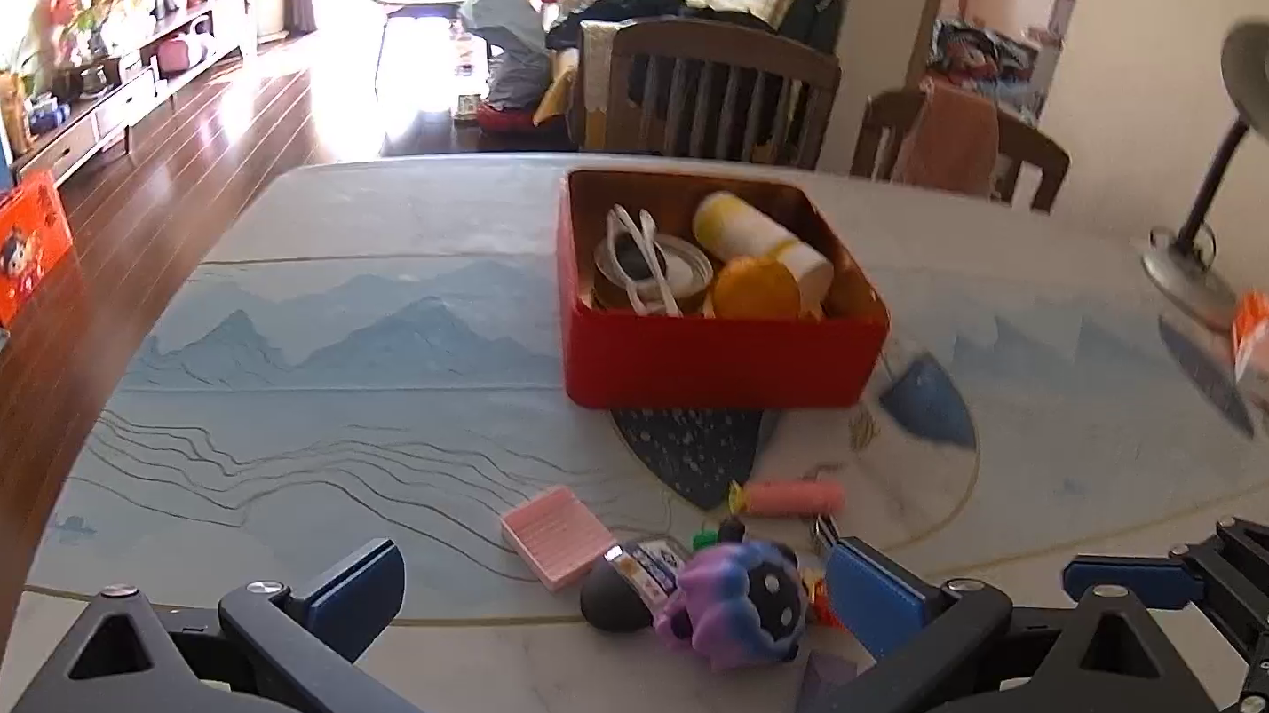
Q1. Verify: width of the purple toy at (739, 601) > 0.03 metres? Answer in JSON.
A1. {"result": true}

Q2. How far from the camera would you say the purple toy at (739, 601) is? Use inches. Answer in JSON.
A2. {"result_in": 9}

